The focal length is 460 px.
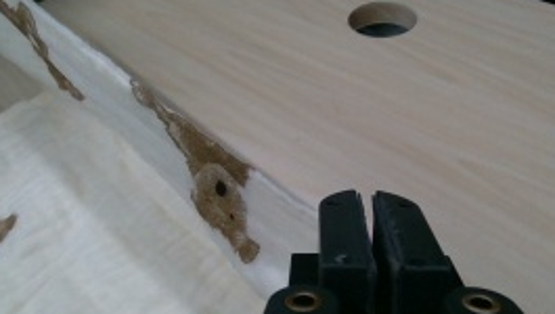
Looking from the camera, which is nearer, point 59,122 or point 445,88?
point 445,88

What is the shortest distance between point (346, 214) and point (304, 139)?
0.167m

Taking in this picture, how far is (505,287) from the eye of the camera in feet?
0.581

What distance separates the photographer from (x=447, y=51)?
0.294 m

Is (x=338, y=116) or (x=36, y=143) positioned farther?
(x=36, y=143)

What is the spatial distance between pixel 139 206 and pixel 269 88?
0.108 metres

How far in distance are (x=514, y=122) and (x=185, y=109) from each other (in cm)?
19.3

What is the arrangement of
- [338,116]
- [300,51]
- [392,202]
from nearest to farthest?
[392,202]
[338,116]
[300,51]

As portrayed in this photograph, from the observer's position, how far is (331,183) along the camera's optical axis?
23.2cm

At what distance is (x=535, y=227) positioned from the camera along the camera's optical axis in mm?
194

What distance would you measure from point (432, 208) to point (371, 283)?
0.494ft

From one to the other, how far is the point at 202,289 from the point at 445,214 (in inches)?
4.59

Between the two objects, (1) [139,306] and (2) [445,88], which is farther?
(2) [445,88]

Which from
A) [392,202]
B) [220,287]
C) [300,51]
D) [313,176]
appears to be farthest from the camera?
[300,51]

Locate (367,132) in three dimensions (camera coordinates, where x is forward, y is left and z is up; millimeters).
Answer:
(252, -50, 13)

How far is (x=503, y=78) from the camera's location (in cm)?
26.7

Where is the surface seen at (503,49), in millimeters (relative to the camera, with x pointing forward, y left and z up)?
(286, -146, 70)

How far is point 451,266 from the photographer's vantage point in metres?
0.070

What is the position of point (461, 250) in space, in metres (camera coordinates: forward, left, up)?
(0.192, -0.082, -0.041)

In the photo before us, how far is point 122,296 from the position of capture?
20.5 centimetres

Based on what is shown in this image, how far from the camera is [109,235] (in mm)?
230

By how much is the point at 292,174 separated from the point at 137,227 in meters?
0.082

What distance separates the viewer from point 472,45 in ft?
0.966
